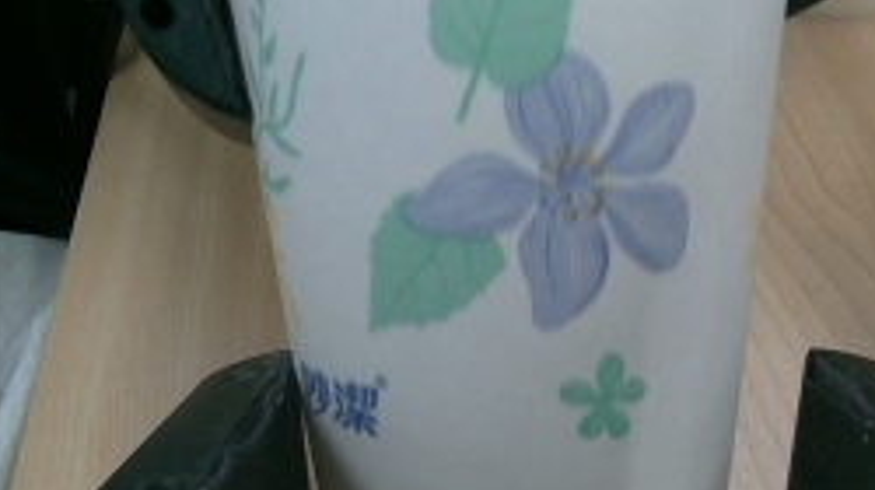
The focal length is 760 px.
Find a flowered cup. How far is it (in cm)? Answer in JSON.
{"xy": [512, 89], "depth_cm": 6.8}
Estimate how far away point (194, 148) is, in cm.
28.6
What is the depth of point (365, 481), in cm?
8.7
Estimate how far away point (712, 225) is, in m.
0.077
